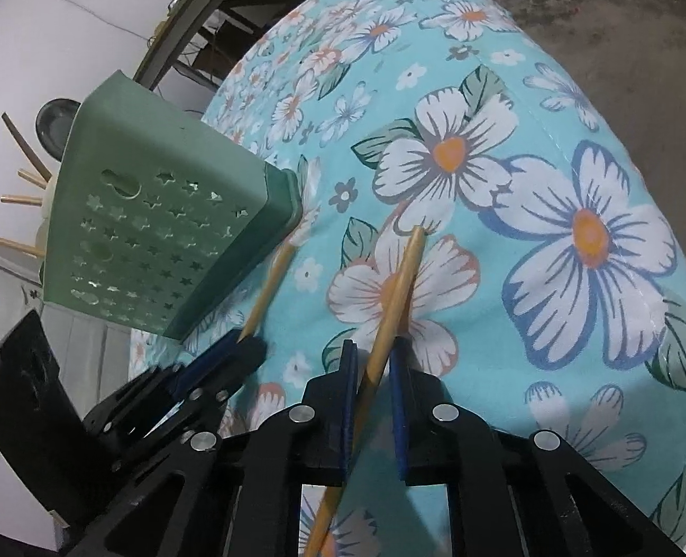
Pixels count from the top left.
Question: Camera distance of the floral tablecloth @ x=581, y=137?
A: 3.3 inches
B: 1.9 inches
Answer: A

Question: Which is closer to where the photo was taken from, point x=614, y=424 or point x=427, y=182?
A: point x=614, y=424
B: point x=427, y=182
Answer: A

Question: Estimate depth: point x=272, y=319.
A: 3.6 inches
B: 6.7 inches
C: 2.0 inches
Answer: B

Question: Is point x=483, y=83 nearer the camera than point x=628, y=282 is?
A: No
B: Yes
Answer: A

Question: Checking: how far is point x=517, y=372 from my camera right now?
A: 3.2 inches
B: 1.5 inches
Answer: A

Question: Determine whether point x=572, y=432 is located at a distance greater than 1 inch from the camera.
A: No
B: Yes
Answer: B

